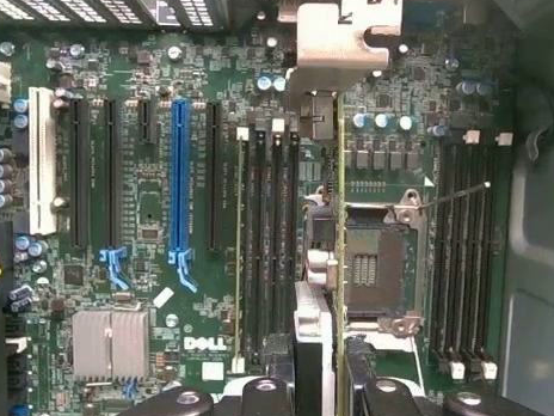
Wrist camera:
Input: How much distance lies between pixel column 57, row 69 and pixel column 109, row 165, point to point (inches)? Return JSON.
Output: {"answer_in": 2.6}
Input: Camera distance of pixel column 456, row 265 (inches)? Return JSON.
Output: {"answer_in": 11.6}
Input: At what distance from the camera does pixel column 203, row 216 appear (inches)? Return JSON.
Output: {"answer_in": 11.5}
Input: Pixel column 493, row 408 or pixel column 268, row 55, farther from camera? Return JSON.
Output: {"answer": "pixel column 268, row 55"}
